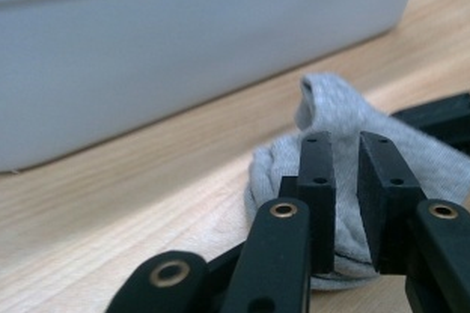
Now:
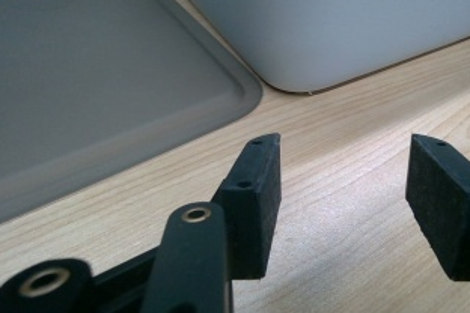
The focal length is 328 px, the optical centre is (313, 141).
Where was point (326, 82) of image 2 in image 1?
[36, 156]
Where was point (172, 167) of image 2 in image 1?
out of view
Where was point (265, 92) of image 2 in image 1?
out of view
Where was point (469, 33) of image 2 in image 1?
[285, 67]
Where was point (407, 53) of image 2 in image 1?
[181, 103]
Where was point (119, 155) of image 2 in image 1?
out of view
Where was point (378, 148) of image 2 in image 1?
[76, 259]
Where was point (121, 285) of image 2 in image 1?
on the gripper
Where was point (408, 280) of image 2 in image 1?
out of view
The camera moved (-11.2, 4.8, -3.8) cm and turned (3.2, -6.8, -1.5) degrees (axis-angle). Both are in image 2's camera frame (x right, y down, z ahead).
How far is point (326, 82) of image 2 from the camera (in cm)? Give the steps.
In image 1: (36, 156)
Lens distortion: small
Corrected for the turn = (36, 156) rotated by (-3.2, 6.8, 1.5) degrees = (96, 166)
Parallax in x = 96 - 326 = -230 px
Pixels from centre = 96 - 313 = -217 px
Depth = (focal length · move right - pixels from centre · move ahead) / parallax = (328 · (-11.2) - (-217) · (-3.8)) / (-230) = (-3673.6 - 824.6) / (-230) = -4498.2 / (-230) = 19.6 cm
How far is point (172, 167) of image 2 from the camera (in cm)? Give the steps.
In image 1: out of view, so can't triangulate
Depth ≈ 15.5 cm
